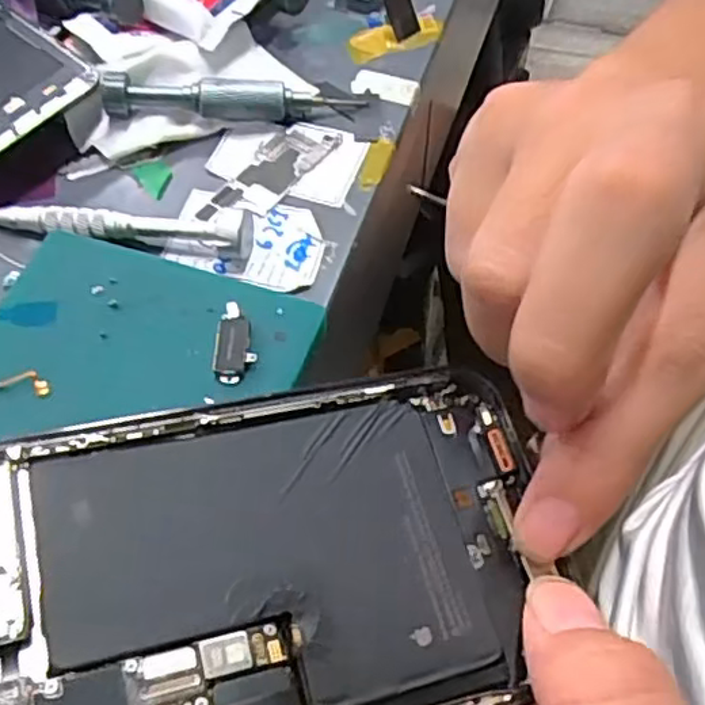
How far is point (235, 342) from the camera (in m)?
0.25
